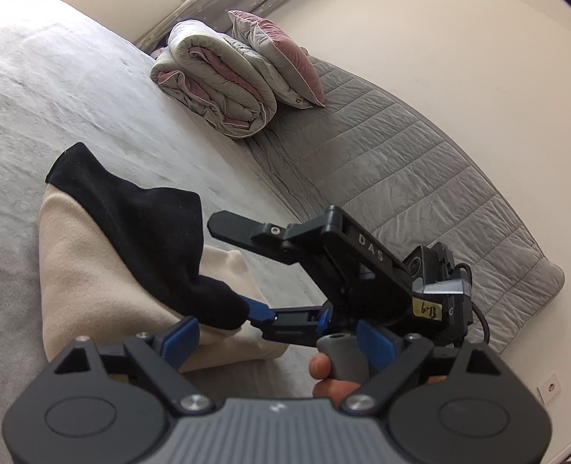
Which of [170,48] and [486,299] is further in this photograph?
[170,48]

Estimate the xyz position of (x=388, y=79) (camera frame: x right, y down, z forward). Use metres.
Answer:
(0.506, -0.753, 1.171)

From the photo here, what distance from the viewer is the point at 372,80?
1214mm

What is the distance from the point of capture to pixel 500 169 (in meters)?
0.823

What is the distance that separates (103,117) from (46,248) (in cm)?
33.7

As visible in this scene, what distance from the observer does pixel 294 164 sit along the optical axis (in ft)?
3.529

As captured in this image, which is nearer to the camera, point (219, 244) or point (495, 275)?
point (219, 244)

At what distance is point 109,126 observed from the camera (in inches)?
14.20

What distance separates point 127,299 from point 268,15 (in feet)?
8.814

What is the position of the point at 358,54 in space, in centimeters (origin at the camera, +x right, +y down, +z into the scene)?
(41.4, -100.4, 131.9)

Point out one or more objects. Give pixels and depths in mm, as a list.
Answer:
- grey bed (74, 102): 313 mm
- folded duvet (217, 90): 927 mm
- quilted headboard (413, 170): 910 mm

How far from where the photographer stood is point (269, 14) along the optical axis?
1954mm

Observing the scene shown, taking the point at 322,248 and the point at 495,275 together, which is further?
the point at 495,275

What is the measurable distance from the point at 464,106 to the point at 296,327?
48.84 inches

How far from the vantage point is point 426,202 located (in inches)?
33.24

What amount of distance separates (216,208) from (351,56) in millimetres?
1364

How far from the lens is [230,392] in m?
0.212

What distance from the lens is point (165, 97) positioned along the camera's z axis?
0.761m
